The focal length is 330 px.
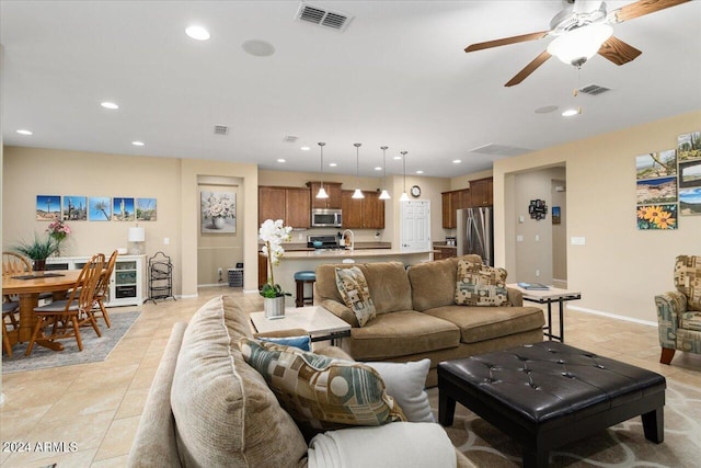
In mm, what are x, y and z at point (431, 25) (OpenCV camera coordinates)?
(564, -1457, 2336)

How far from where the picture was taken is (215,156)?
6.15 m

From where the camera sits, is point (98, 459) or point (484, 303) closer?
point (98, 459)

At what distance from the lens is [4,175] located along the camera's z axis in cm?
544

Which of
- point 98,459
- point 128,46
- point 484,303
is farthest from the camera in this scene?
point 484,303

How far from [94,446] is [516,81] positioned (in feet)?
12.1

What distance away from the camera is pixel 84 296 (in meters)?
3.66

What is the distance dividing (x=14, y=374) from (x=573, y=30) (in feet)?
16.2

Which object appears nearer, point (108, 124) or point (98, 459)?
point (98, 459)

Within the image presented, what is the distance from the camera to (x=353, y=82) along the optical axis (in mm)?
3197

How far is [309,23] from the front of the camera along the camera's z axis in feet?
7.60

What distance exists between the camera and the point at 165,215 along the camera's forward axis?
20.8ft

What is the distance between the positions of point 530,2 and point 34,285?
4.77 metres

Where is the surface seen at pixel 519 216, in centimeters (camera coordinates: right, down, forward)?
(339, -35, 668)

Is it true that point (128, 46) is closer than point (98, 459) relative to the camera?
No

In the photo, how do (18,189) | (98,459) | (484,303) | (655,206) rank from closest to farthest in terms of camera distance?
(98,459) → (484,303) → (655,206) → (18,189)

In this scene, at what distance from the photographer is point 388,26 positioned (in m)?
2.35

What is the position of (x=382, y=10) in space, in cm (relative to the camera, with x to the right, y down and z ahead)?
(21, -146, 218)

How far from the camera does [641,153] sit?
4.46m

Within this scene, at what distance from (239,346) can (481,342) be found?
7.71 feet

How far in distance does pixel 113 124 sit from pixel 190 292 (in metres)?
3.24

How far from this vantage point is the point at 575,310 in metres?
5.20

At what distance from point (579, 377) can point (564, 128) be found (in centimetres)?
401
